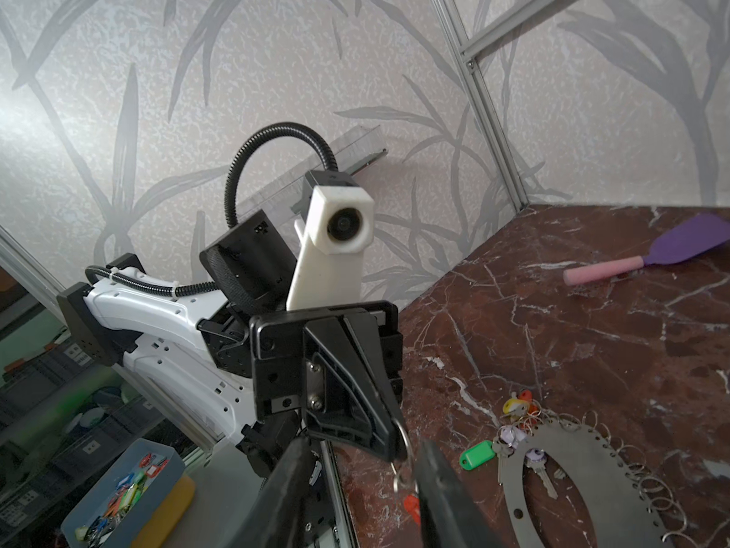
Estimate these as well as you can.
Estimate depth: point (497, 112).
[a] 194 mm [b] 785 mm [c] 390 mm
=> b
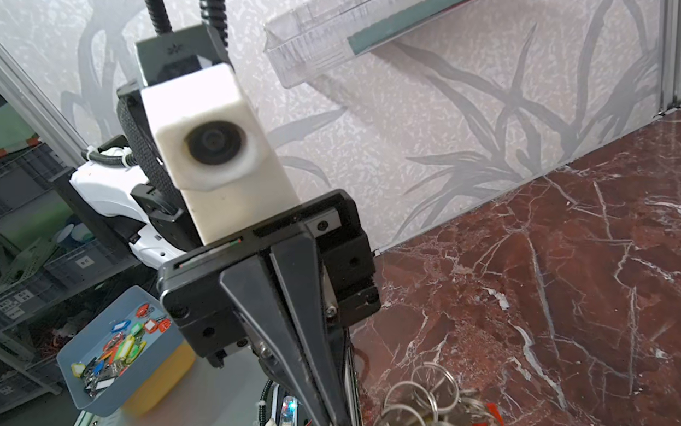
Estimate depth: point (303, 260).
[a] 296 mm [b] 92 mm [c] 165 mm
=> c
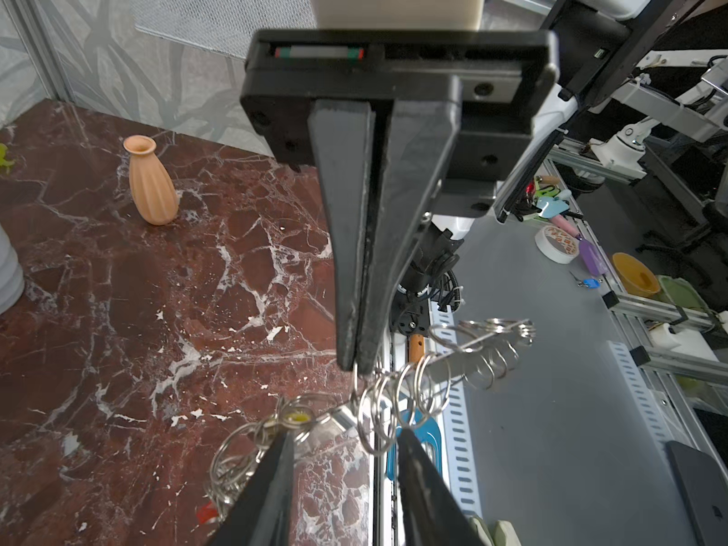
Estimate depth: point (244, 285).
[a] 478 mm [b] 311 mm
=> a
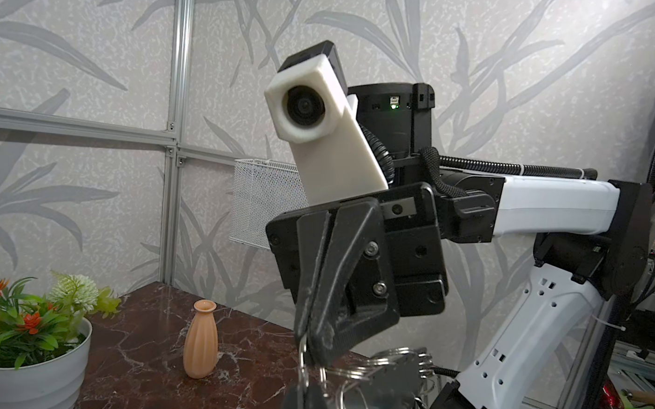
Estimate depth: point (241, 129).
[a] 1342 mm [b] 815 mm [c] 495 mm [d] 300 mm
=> b
